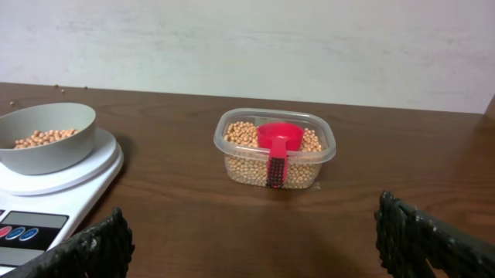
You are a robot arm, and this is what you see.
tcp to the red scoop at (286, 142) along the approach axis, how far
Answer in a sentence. Projected onto the approach axis, the distance from the fingertips to the red scoop at (286, 142) comes to 8.6 inches.
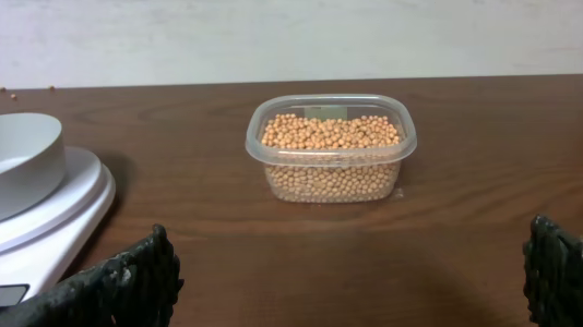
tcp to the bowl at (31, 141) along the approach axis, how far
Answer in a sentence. Projected onto the approach axis, the distance from the fingertips to the bowl at (31, 141) comes to 8.9 inches.
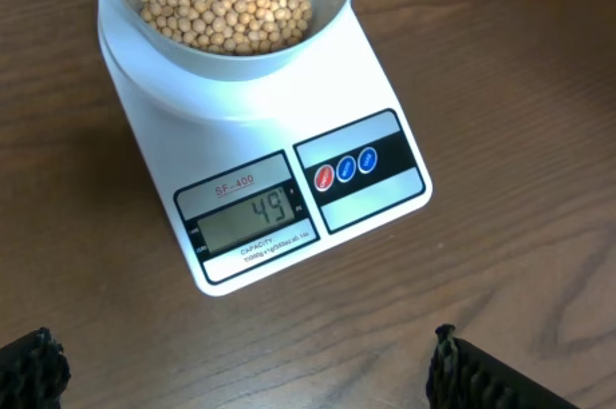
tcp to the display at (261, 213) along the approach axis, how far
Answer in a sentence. Projected onto the approach axis, the distance from the fingertips to the display at (261, 213) comes to 5.7 inches.
